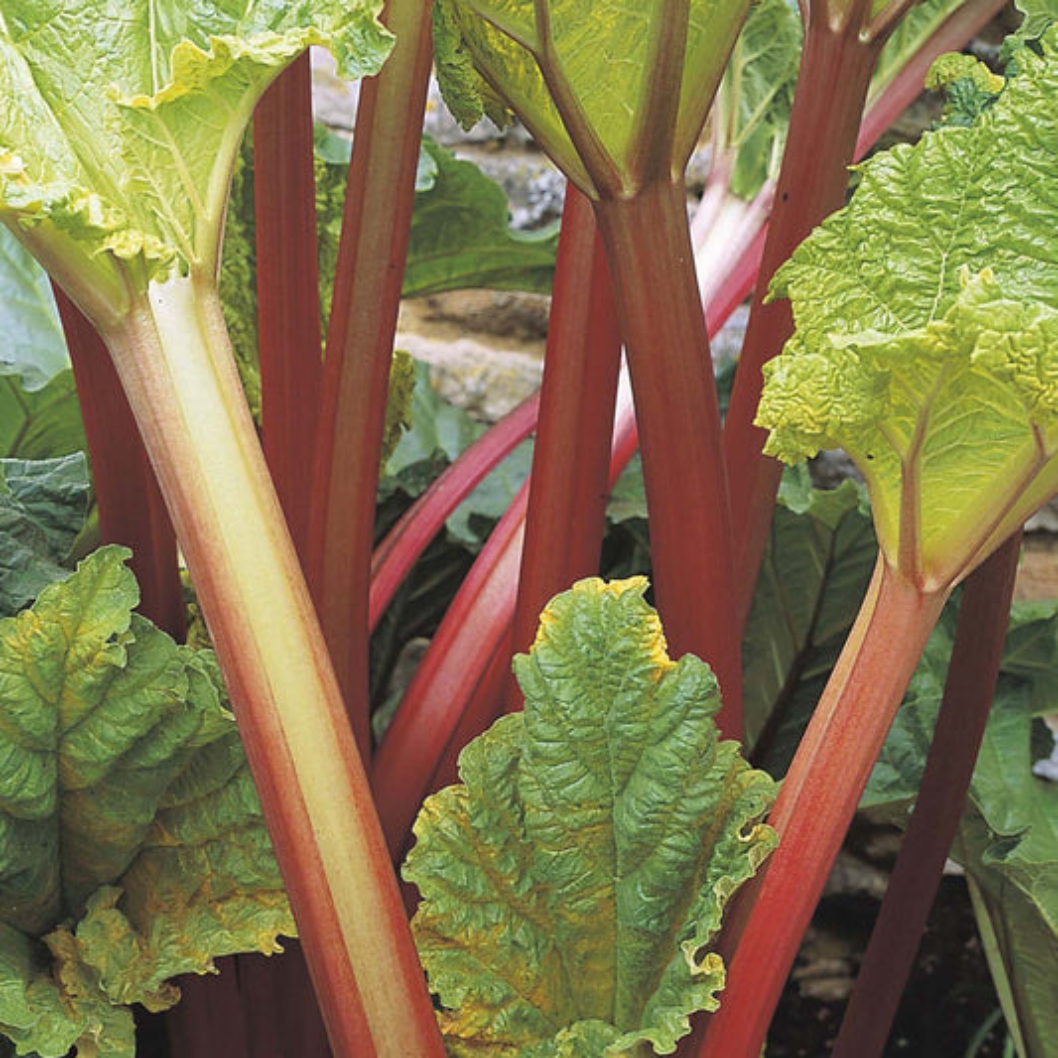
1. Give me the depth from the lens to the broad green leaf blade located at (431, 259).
1050 mm
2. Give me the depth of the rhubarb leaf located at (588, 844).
647 mm
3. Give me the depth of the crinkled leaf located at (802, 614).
955 mm
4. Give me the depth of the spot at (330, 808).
608 mm
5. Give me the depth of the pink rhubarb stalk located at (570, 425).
729 mm
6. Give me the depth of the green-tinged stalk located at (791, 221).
719 mm
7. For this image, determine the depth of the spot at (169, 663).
666 mm
